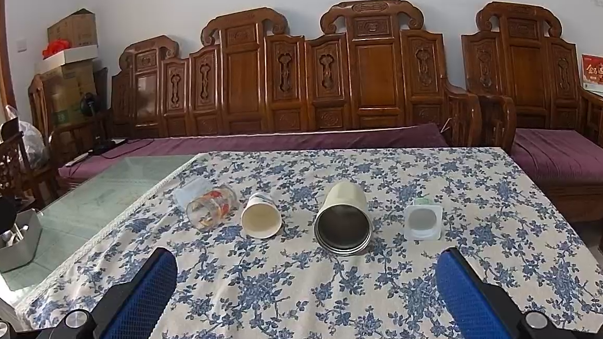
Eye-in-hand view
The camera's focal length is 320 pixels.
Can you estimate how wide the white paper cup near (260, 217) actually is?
About 7.2 cm
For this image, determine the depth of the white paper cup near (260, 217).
About 56.3 cm
